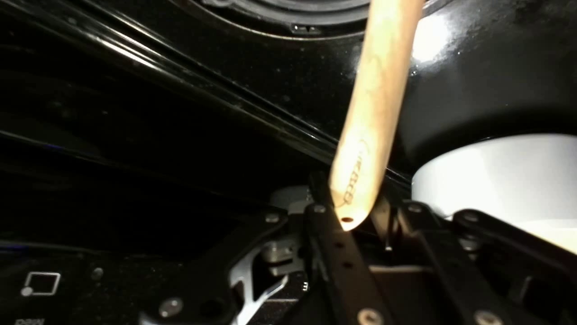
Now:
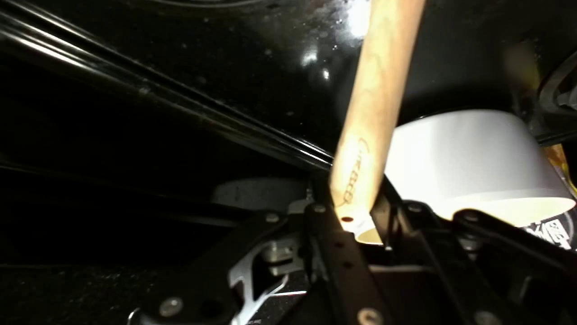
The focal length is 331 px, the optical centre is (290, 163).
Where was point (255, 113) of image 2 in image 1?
[326, 128]
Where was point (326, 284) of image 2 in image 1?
on the gripper
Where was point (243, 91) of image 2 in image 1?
[320, 108]
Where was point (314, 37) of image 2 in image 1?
hidden
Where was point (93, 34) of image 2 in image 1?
[204, 60]
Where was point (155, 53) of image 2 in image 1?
[251, 76]
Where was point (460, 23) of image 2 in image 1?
[542, 54]
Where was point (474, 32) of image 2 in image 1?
[555, 62]
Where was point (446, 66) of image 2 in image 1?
[521, 91]
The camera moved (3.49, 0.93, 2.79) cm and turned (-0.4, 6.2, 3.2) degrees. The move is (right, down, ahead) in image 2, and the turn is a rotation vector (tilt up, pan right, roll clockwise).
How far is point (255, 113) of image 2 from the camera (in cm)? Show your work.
Same point in image 1: (326, 128)
Lens distortion: small
Corrected for the turn = (326, 128) rotated by (0.4, -6.2, -3.2) degrees = (288, 125)
Shift in x = 288 - 255 = 33 px
Pixels from centre = 288 - 290 = -2 px
Depth = (focal length * move right - pixels from centre * move ahead) / shift = (331 * 3.49 - (-2) * 2.79) / 33 = (1155.19 - (-5.58)) / 33 = 1160.77 / 33 = 35.2 cm
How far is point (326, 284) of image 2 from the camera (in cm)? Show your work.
Same point in image 1: it moves with the camera, so can't triangulate
Depth by eye ~ 8.7 cm
